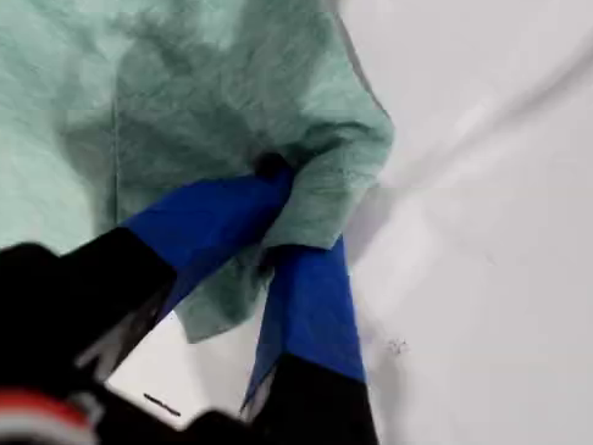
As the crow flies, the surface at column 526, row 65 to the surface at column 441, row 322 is 80 mm.
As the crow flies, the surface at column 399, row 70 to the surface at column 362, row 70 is 9 mm.
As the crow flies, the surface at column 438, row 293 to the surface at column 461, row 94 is 61 mm.
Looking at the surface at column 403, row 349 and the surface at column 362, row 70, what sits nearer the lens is the surface at column 362, row 70.
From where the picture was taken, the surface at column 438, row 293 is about 177 mm away.
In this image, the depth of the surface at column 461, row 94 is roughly 144 mm.
